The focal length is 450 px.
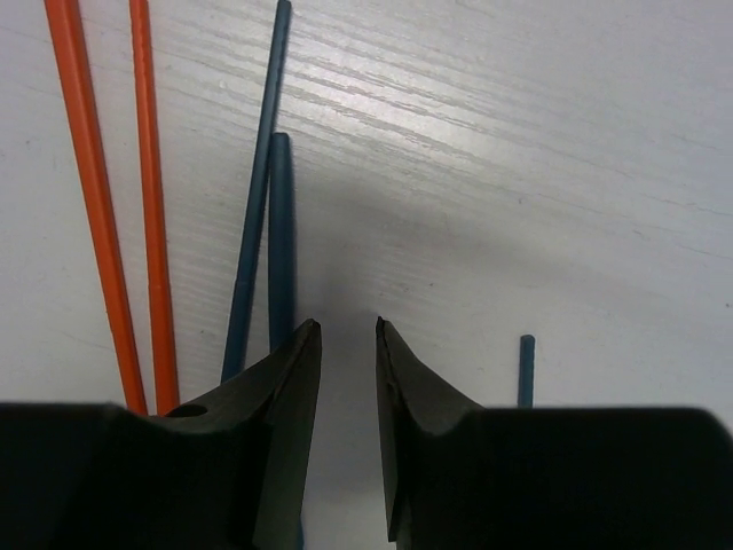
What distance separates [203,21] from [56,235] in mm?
82

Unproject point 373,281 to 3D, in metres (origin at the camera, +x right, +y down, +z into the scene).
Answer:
(0.002, 0.000, 0.152)

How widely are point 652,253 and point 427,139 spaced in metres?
0.088

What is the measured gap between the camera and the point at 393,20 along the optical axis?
0.436 ft

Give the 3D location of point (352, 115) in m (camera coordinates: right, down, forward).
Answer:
(-0.005, -0.052, 0.139)

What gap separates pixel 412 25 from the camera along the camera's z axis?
0.438ft

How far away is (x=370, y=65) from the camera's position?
13.6 cm

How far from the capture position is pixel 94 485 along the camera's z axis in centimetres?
3.4

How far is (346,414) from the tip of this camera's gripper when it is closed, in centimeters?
3.5

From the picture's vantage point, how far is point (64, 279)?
14.7 centimetres

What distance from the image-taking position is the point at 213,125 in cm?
13.8

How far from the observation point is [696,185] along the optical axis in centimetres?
14.9

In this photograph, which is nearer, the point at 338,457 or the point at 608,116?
the point at 608,116

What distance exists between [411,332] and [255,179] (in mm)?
73

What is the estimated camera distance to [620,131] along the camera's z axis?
0.144 meters

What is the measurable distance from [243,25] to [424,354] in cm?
12.0

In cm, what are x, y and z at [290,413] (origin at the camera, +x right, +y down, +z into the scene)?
(-1.6, 2.8, 9.6)

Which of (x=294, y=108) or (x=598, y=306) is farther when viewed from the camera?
(x=598, y=306)

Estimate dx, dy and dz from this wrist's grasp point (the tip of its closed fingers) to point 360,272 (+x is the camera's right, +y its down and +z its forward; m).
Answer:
(0.004, -0.020, 0.002)

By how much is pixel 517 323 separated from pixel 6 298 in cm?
17.4

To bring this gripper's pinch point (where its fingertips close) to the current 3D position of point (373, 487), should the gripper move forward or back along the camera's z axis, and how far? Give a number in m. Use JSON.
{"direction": "forward", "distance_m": 0.022}

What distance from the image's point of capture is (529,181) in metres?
0.147

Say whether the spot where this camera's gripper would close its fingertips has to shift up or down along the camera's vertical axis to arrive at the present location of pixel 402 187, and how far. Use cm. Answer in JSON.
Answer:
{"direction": "up", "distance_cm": 4.7}

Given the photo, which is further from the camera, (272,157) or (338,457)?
(338,457)
